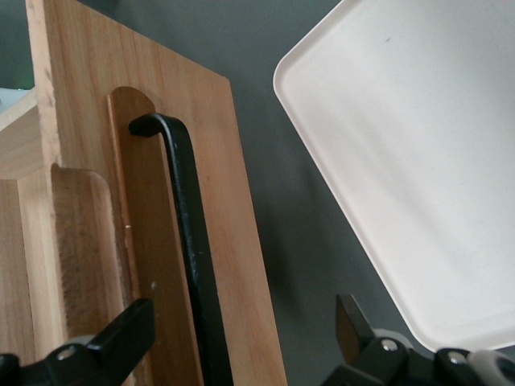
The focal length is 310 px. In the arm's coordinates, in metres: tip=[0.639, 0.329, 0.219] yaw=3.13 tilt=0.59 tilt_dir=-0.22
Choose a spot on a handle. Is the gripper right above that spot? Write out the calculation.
Handle: pixel (213, 353)
Going straight down, the gripper lands at: (242, 299)
Offset right in the picture: about 0.005 m, ignoring height (the point only appears left of the landing spot because of the viewpoint)
Offset up in the picture: about -0.014 m
Picture right, in the arm's axes = (cos(yaw), sin(yaw)) = (cos(3.13), sin(3.13)) = (-1.000, 0.012)
Picture up, in the arm's axes = (-sin(yaw), cos(yaw)) = (-0.012, -1.000)
Move = offset right * picture right + offset up * picture up = 0.005 * (-1.000, 0.012) + (-0.014) * (-0.012, -1.000) = (-0.005, 0.014) m
Goal = tip + move = (0.639, 0.329) + (-0.005, 0.014) = (0.634, 0.343) m
Distance to move = sqrt((-0.005)^2 + 0.014^2) = 0.015 m
Lined up (within 0.02 m)? 0.015 < 0.02, so yes
